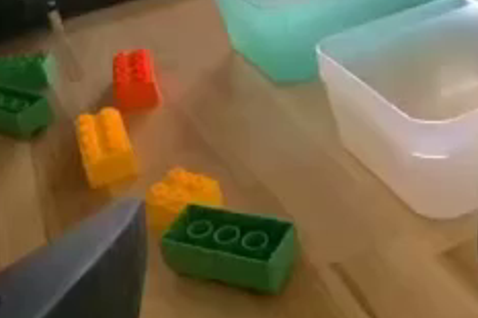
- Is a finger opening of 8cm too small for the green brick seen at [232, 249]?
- No
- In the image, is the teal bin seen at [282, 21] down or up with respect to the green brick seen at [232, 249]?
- Up
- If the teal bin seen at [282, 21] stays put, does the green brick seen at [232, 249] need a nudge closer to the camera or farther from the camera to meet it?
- Farther
